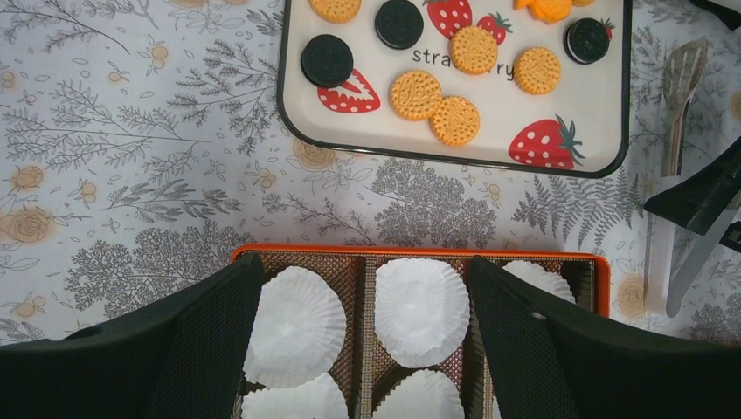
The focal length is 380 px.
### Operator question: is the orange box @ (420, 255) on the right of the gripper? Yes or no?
Yes

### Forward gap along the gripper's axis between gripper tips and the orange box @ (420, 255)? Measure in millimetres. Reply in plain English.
Along the tool axis, the orange box @ (420, 255) sits beyond the tool tip by 101 mm.

